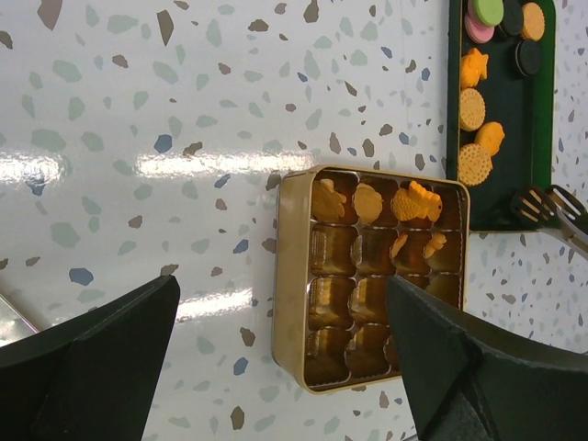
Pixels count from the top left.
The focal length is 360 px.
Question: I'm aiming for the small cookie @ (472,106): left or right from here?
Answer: right

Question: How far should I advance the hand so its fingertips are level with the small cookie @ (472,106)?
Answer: 293 mm

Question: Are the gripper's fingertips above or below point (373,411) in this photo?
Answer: above

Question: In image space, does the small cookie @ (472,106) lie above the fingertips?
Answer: yes

